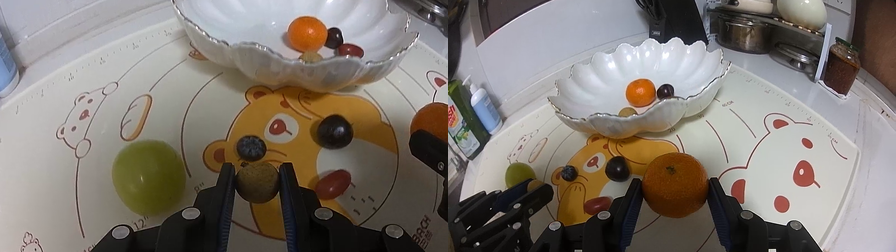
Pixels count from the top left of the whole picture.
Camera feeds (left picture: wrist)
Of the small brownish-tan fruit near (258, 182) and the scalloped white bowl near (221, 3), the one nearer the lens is the small brownish-tan fruit.
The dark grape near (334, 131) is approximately 0.030 m in width.
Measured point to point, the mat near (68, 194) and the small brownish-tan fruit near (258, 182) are 0.159 m apart.
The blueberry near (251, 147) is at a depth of 0.167 m.
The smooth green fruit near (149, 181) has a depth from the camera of 0.116 m.
